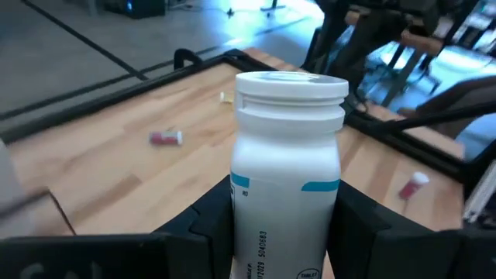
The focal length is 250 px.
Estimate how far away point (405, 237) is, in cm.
5.0
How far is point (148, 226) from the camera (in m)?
0.377
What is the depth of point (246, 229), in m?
0.082
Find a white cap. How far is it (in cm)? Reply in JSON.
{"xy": [273, 84], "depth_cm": 7.1}
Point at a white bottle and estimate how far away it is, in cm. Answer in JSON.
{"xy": [290, 113], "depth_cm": 7.2}
